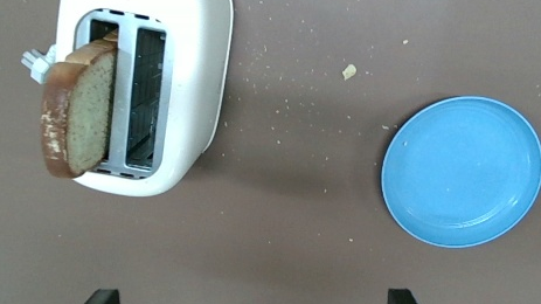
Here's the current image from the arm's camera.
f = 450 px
Would lining up on the bread slice seen at 78,87 mean heading right? Reply YES or NO. -> NO.
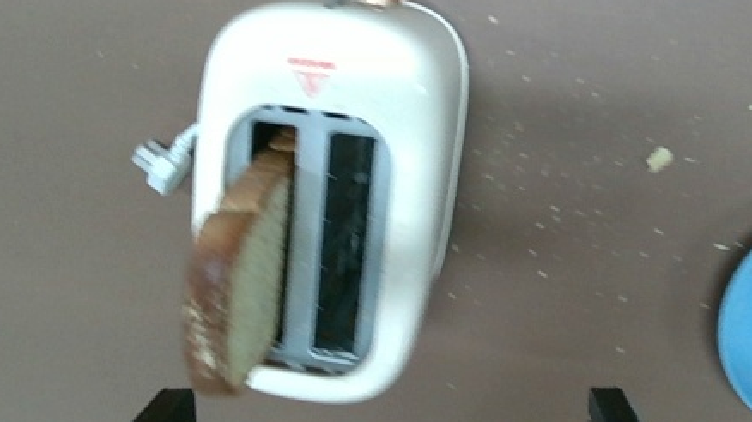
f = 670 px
Would lining up on the bread slice seen at 237,259 mean heading right? Reply YES or NO. -> NO.
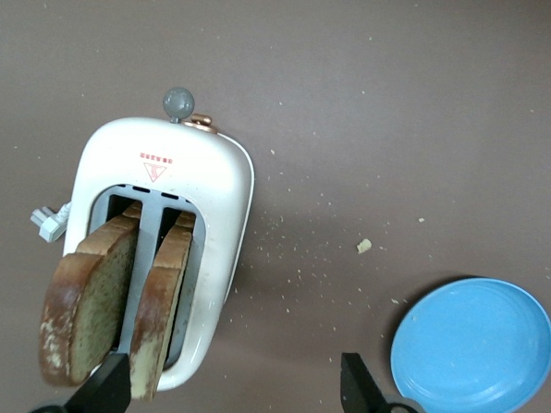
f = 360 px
Would lining up on the slice seen at 154,321 mean heading right? Reply YES or NO. -> NO.
